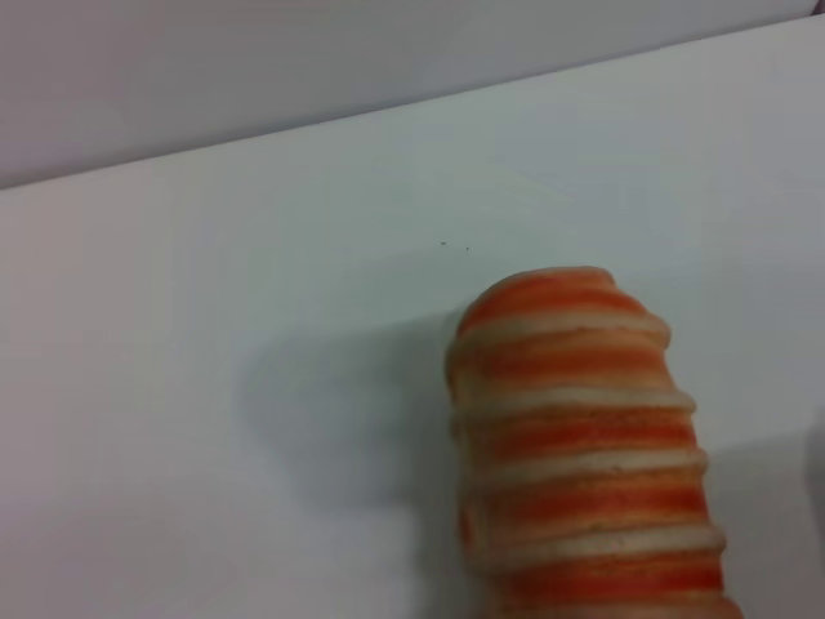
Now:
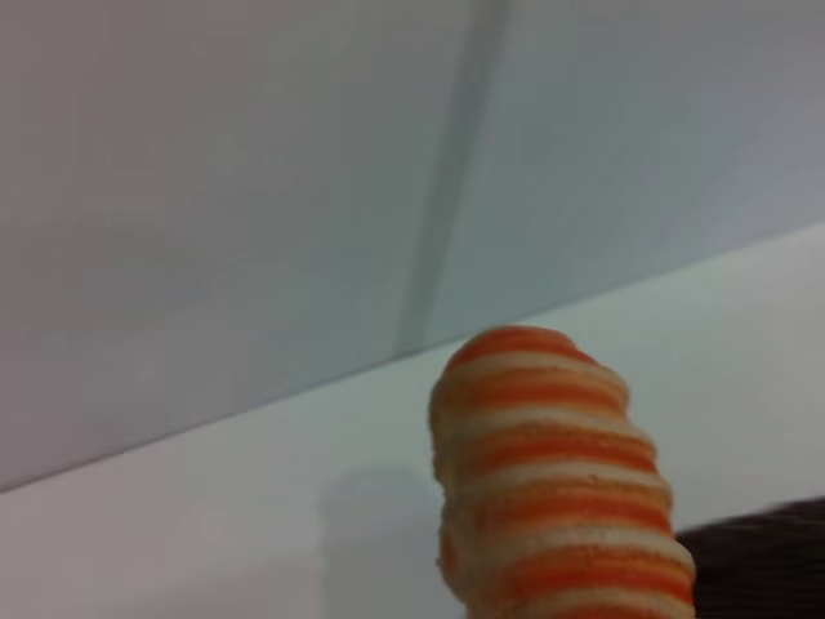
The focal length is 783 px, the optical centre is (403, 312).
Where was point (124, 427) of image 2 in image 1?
[372, 65]
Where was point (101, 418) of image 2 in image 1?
[344, 43]
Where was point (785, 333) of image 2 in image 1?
out of view
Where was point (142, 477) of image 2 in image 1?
[391, 144]
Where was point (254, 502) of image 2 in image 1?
[545, 196]
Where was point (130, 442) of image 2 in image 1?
[377, 94]
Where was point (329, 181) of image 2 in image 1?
out of view
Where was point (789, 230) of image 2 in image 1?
out of view
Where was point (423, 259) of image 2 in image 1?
out of view
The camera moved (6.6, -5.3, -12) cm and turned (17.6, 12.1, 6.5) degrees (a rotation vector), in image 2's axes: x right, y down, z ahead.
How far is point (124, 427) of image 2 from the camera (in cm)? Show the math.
Same point in image 1: (372, 65)
Lens distortion: small
Without the rotation = (372, 65) rotated by (-17.6, -12.1, -6.5) degrees = (193, 324)
Disparity in y = 324 − 427 = -103 px
Pixels from centre = 324 − 312 = 12 px
Depth = (focal length × move down − pixels from centre × move ahead) ÷ disparity = (783 × (-5.3) − 12 × (-12)) ÷ (-103) = (-4149.9 − (-144)) ÷ (-103) = -4005.9 ÷ (-103) = 38.9 cm
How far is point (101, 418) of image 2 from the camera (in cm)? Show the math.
Same point in image 1: (344, 43)
Lens distortion: small
Without the rotation = (344, 43) rotated by (-17.6, -12.1, -6.5) degrees = (163, 306)
Disparity in y = 306 − 418 = -112 px
Pixels from centre = 306 − 312 = -6 px
Depth = (focal length × move down − pixels from centre × move ahead) ÷ disparity = (783 × (-5.3) − (-6) × (-12)) ÷ (-112) = (-4149.9 − 72) ÷ (-112) = -4221.9 ÷ (-112) = 37.7 cm
